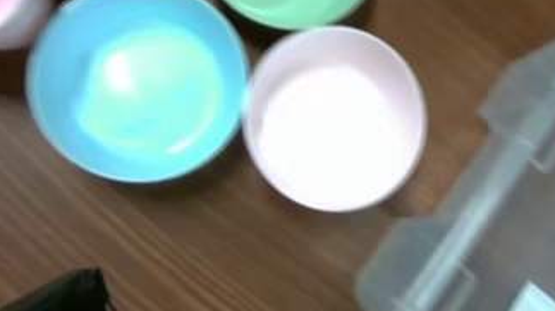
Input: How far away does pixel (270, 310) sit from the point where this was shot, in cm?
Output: 39.2 cm.
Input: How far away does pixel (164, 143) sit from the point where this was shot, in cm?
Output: 38.4 cm.
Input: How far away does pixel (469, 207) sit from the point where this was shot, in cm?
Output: 27.8 cm.
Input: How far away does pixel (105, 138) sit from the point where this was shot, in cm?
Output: 38.0 cm.
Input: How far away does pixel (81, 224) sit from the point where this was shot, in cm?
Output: 37.9 cm.
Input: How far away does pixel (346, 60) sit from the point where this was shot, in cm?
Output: 38.7 cm.
